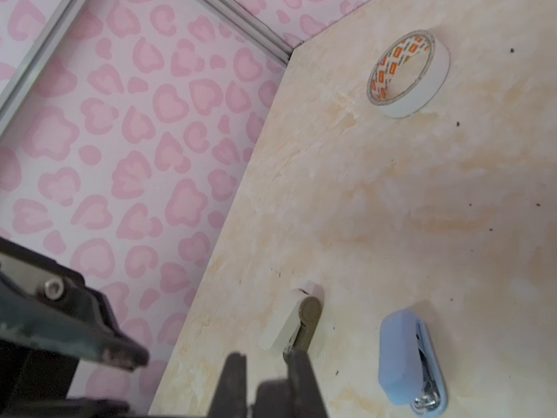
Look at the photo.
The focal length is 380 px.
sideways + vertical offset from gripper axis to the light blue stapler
9.6 centimetres right, then 13.8 centimetres down.
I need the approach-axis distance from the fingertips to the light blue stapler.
9.3 centimetres.
